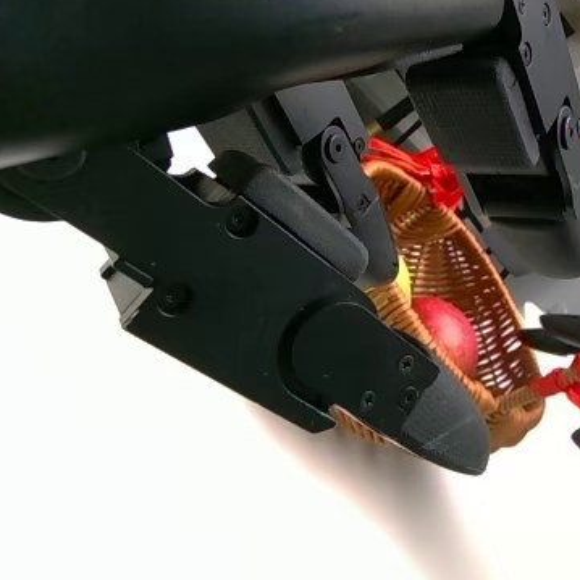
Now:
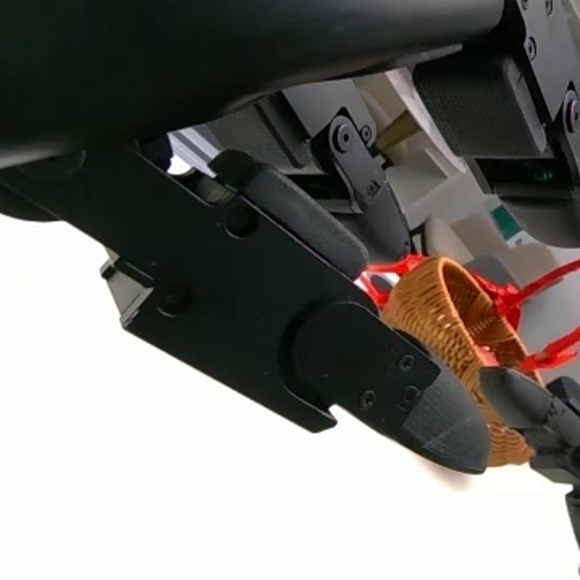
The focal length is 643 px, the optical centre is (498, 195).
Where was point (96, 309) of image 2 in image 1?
hidden
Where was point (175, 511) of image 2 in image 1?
[230, 512]
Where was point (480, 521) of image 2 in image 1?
[533, 498]
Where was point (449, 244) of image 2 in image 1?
hidden
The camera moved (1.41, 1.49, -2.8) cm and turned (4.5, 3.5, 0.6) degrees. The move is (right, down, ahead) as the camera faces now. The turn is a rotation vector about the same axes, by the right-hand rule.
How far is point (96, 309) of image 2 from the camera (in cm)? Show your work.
Same point in image 1: hidden, so can't triangulate
Estimated depth ≈ 29.2 cm
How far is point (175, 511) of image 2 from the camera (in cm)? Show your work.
Same point in image 1: (230, 512)
Lens distortion: small
With the camera's turn undone = (230, 512) rotated by (-4.5, -3.5, -0.6) degrees = (173, 591)
Disparity in y = 591 - 511 = 80 px
Pixels from centre = 591 - 195 = 396 px
Depth = (focal length * move down - pixels from centre * move ahead) / disparity = (643 * 1.49 - 396 * (-2.8)) / 80 = (958.07 - (-1108.8)) / 80 = 2066.87 / 80 = 25.8 cm
